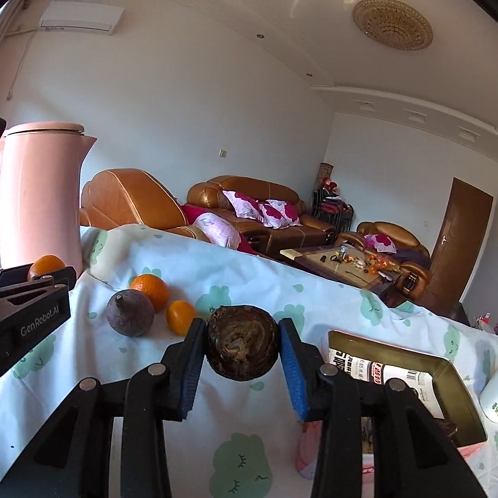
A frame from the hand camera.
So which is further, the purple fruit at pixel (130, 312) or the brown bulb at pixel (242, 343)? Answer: the purple fruit
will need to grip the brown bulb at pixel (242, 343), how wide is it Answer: about 3.3cm
